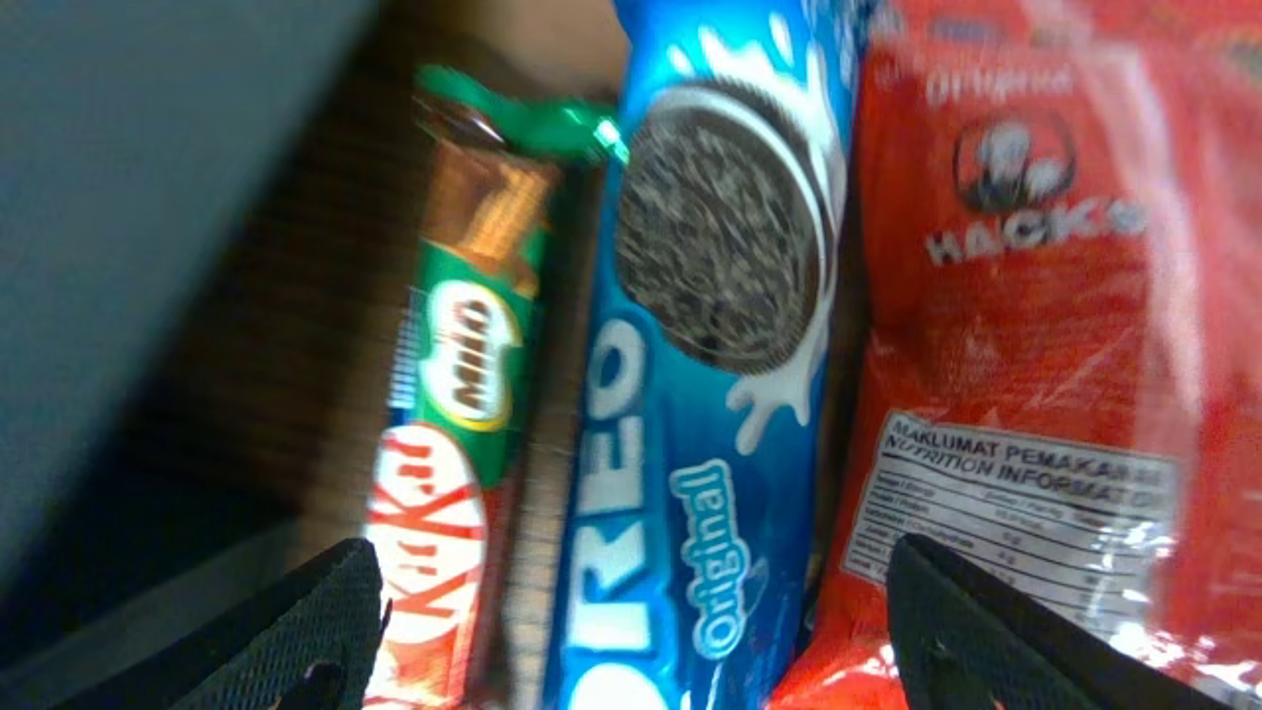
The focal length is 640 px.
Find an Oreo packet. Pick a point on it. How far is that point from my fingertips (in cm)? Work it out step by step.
Where the fingertips would meet: at (623, 587), depth ≈ 9.5 cm
Oreo packet: at (681, 578), depth ≈ 10.3 cm
Ahead = object depth - fingertip depth = 10.3 - 9.5 = 0.8 cm
Right of the fingertips ≈ 0.9 cm
Down from the fingertips ≈ 0.2 cm
Straight-line distance = sqrt(ahead^2 + right^2 + down^2) = sqrt(0.8^2 + 0.9^2 + 0.2^2) = 1.2 cm
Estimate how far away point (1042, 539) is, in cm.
9.8
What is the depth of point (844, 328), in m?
0.142
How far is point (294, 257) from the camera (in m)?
0.138
